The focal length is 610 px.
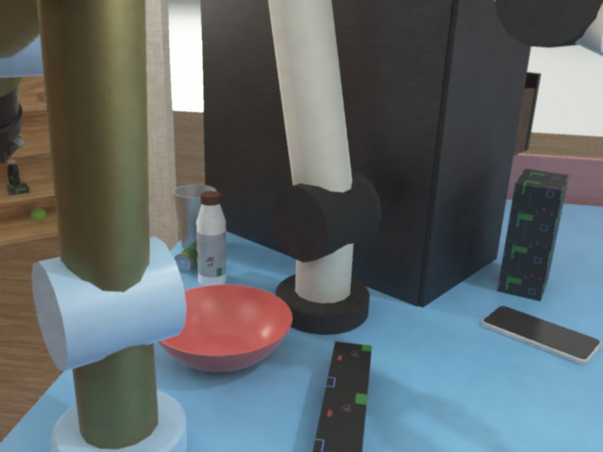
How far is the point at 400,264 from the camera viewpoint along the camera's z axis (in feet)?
2.961

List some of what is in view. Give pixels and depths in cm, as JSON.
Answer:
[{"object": "box", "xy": [532, 233], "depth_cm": 90.3}, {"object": "bottle", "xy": [211, 240], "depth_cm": 91.5}, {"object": "battery", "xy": [187, 258], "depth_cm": 97.0}, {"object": "bowl", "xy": [228, 328], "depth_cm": 81.5}]

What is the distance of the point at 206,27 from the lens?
1052mm

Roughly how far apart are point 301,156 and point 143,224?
0.319 m

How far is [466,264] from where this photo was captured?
0.979 meters

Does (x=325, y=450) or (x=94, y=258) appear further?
(x=325, y=450)

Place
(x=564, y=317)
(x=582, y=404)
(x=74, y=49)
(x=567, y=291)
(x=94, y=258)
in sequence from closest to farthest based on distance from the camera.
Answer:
(x=74, y=49) → (x=94, y=258) → (x=582, y=404) → (x=564, y=317) → (x=567, y=291)

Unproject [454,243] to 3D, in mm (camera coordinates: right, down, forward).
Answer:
(231, 27, 924)

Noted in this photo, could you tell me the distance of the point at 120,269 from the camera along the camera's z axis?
0.493 metres

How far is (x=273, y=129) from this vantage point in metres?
1.005

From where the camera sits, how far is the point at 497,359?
0.778 meters

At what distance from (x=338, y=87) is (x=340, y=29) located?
14.3cm

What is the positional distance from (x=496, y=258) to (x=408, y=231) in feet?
0.911

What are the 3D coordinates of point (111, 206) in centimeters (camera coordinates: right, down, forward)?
(-14.6, -1.5, 46.7)

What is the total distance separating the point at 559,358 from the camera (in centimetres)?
78.6

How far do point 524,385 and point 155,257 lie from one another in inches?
18.47

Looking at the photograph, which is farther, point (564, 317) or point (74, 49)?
point (564, 317)

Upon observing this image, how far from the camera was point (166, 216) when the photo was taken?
7.700ft
